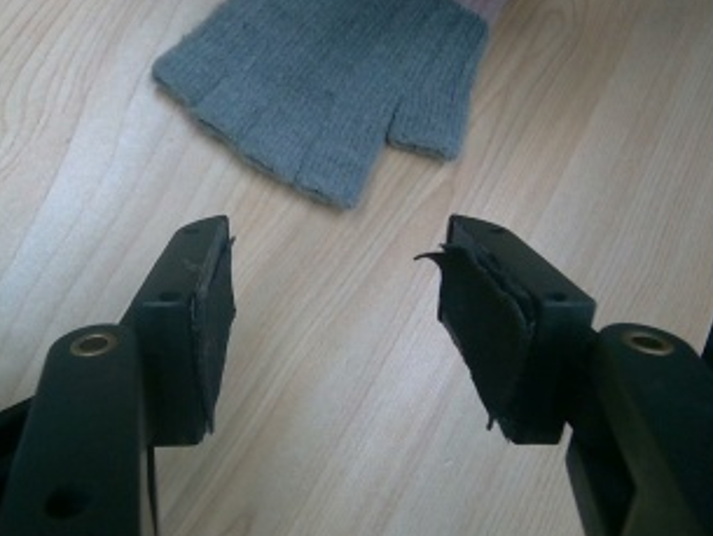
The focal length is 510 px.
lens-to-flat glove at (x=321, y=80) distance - 197 millimeters
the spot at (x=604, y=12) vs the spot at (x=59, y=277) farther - the spot at (x=604, y=12)
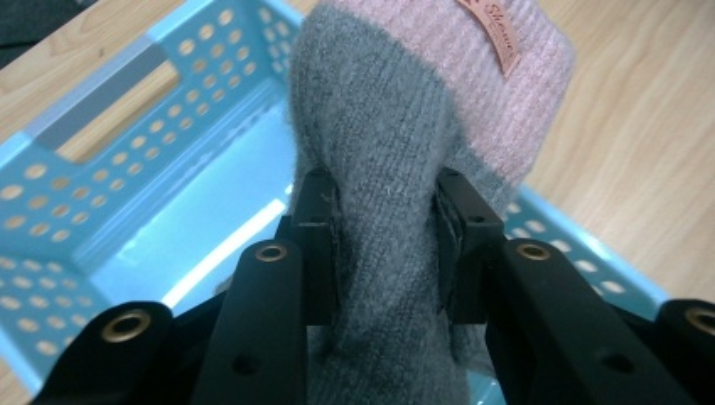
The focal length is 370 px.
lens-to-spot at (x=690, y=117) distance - 281 millimeters
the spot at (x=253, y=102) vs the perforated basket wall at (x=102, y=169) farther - the spot at (x=253, y=102)
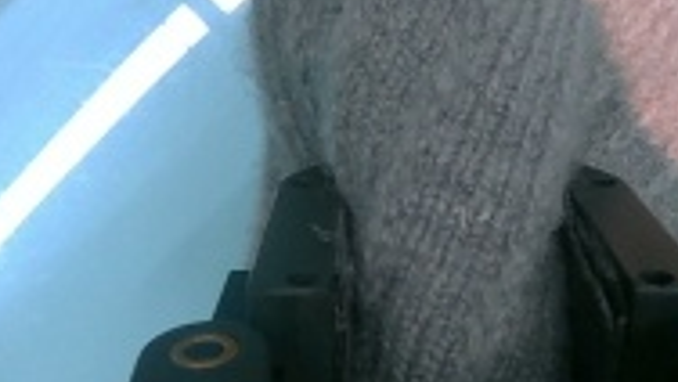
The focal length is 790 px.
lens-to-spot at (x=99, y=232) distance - 160 millimeters
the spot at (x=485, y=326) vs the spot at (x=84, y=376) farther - the spot at (x=84, y=376)
